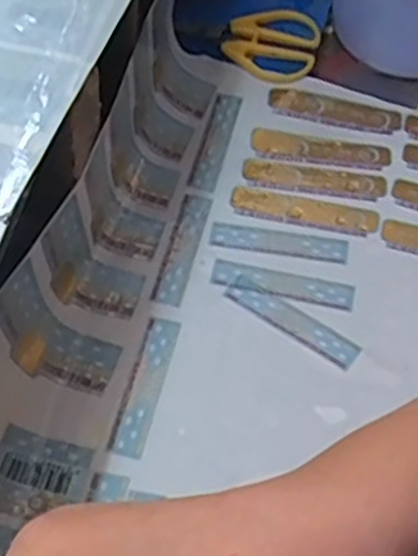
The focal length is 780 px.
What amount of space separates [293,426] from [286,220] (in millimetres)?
139

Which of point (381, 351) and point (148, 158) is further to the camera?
point (148, 158)

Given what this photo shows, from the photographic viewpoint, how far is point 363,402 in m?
0.41

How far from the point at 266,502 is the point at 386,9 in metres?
0.39

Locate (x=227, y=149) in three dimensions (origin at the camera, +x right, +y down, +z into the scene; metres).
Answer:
(0.012, -0.083, 0.515)

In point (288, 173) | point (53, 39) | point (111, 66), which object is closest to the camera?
point (53, 39)

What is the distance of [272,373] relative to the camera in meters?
0.42

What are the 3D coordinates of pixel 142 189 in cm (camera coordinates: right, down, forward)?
(-4.1, -5.4, 49.0)

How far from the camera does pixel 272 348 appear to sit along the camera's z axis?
1.420 feet

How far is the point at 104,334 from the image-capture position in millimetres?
433

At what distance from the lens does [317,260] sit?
1.531 feet

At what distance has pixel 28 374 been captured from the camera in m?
0.41

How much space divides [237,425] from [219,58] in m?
0.27

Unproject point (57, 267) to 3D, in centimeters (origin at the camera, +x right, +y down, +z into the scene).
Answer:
(-8.0, -0.5, 41.8)

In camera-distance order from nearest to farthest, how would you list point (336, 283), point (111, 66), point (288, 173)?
point (111, 66)
point (336, 283)
point (288, 173)

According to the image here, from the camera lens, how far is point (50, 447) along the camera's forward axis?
393 mm

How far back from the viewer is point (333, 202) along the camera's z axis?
0.49 m

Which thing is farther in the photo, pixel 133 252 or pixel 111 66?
pixel 133 252

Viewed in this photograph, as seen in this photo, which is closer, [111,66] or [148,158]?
[111,66]

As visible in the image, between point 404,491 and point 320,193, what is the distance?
29.4cm

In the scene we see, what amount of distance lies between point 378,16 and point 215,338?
0.25 metres

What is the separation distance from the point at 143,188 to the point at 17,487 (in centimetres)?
20.2

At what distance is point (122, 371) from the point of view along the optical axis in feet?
1.37
